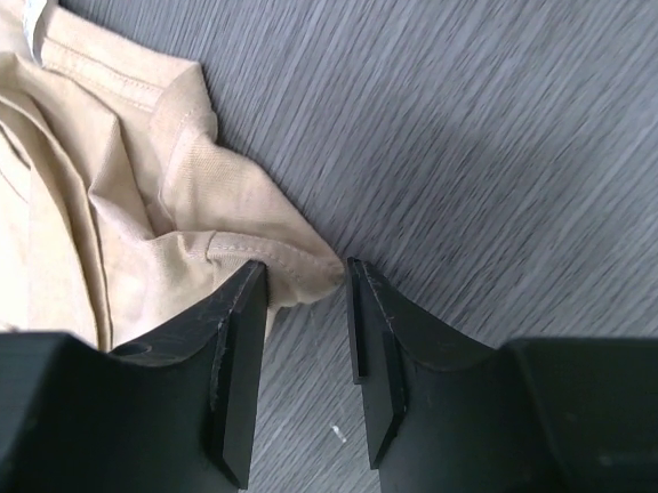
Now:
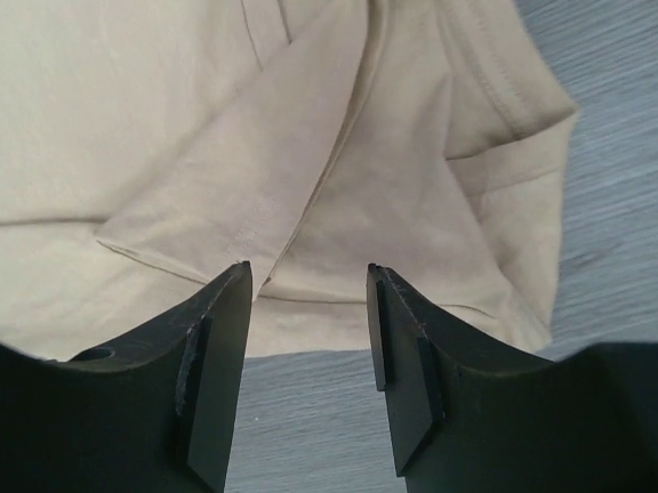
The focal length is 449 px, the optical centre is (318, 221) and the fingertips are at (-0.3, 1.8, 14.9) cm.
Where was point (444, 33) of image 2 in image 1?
[93, 94]
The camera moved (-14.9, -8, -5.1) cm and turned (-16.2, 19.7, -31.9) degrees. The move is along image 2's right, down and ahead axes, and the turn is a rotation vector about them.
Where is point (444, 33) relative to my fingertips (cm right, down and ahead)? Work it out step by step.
Same point in image 1: (93, 94)
Lens distortion: small
Without the rotation = (93, 94) rotated by (16.2, -19.7, 31.9) degrees = (-8, -331)
Shift in x = -8 - 444 = -452 px
Pixels from centre = -8 - 318 = -326 px
Depth = (focal length * move right - pixels from centre * move ahead) / shift = (449 * (-14.9) - (-326) * (-5.1)) / (-452) = (-6690.1 - 1662.6) / (-452) = -8352.7 / (-452) = 18.5 cm
Right of the camera = (x - centre x) * depth / focal length = (444 - 318) * 18.5 / 449 = 5.2 cm
Down from the camera = (y - centre y) * depth / focal length = (33 - 221) * 18.5 / 449 = -7.7 cm
From the fingertips = (right, down, depth) - fingertips = (5.2, -7.7, 18.5) - (-0.3, 1.8, 14.9) = (5.5, -9.5, 3.6) cm
Would closing now pinch that exact spot? no
